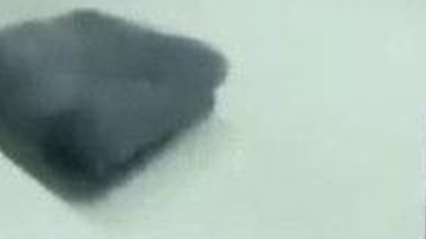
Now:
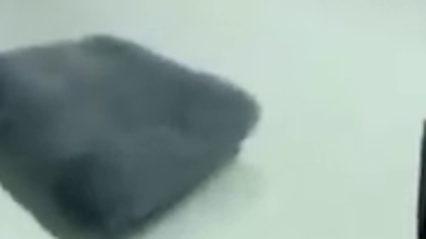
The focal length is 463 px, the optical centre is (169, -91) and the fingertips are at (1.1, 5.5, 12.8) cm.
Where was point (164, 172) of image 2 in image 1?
[143, 122]
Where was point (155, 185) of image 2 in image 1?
[135, 134]
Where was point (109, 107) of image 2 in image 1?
[90, 69]
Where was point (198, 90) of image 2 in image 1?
[170, 49]
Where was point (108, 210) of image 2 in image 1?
[92, 157]
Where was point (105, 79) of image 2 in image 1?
[85, 45]
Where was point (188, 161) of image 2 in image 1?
[165, 112]
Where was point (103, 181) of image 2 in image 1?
[86, 133]
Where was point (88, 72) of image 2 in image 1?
[69, 40]
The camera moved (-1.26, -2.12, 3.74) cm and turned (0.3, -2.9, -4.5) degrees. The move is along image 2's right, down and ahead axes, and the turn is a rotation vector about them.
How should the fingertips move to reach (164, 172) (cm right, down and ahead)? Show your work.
Match in image 1: (143, 122)
Lens distortion: too large to triangulate
Estimated depth ≈ 26.2 cm
Right of the camera ≈ -0.3 cm
Down from the camera ≈ 16.9 cm
From the fingertips = (right, down, depth) − fingertips = (-0.3, 16.9, 26.2) − (1.1, 5.5, 12.8) = (-1.4, 11.4, 13.4) cm
Would closing now pinch that exact spot? no
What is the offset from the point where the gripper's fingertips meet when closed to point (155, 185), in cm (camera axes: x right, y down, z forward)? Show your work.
Match in image 1: (135, 134)
Lens distortion: too large to triangulate
Estimated depth ≈ 25.0 cm
Right of the camera ≈ -0.9 cm
Down from the camera ≈ 17.2 cm
From the fingertips = (right, down, depth) − fingertips = (-0.9, 17.2, 25.0) − (1.1, 5.5, 12.8) = (-2.0, 11.7, 12.2) cm
Would closing now pinch that exact spot? no
